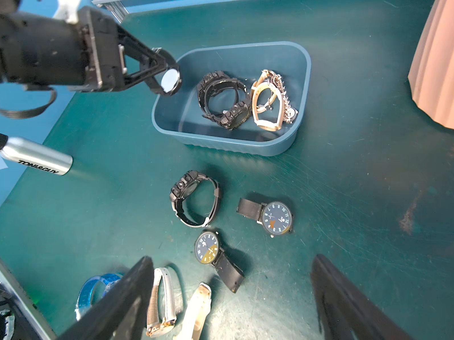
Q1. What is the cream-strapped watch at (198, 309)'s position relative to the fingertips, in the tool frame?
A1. The move is 1 in to the left, 6 in down and 3 in forward.

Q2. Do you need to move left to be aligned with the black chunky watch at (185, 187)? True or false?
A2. True

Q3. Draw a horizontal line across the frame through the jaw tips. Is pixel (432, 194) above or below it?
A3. In the frame, pixel (432, 194) is above the jaw tips.

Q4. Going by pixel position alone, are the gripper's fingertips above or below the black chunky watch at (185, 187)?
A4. The gripper's fingertips appear below the black chunky watch at (185, 187) in the frame.

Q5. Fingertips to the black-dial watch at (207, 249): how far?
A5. Estimated at 7 in.

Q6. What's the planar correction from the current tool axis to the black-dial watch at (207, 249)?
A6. The alignment correction needed for the black-dial watch at (207, 249) in gripper coordinates is 1 in to the left and 5 in down.

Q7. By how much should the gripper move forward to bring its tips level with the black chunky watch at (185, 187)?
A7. 7 in in the pointing direction.

